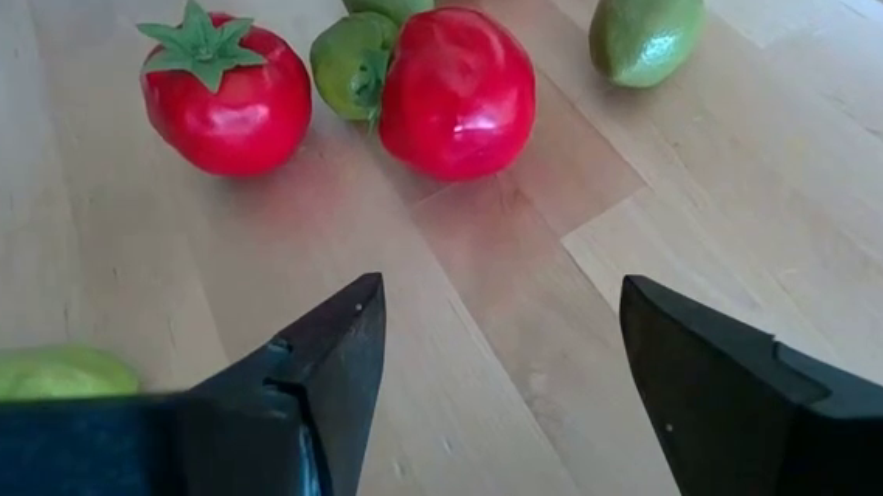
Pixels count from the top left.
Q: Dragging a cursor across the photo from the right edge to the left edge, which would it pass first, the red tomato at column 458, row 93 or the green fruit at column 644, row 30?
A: the green fruit
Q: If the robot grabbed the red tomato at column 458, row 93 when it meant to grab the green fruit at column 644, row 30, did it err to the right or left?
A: left
